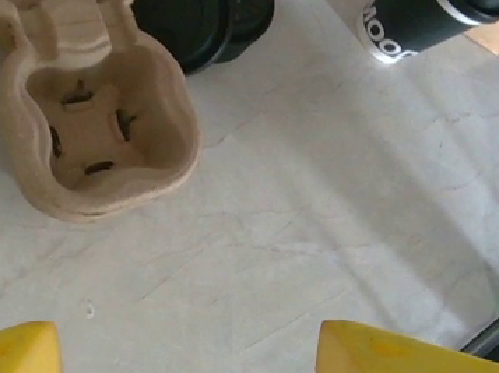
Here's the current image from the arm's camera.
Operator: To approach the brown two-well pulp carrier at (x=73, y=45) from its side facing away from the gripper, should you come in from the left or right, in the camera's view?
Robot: left
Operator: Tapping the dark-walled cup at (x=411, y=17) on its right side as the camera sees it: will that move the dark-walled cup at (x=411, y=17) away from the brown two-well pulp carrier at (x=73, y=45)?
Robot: no
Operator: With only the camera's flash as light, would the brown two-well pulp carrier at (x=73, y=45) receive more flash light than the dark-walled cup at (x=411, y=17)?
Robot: yes
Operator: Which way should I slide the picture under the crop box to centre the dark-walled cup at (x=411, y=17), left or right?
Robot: left
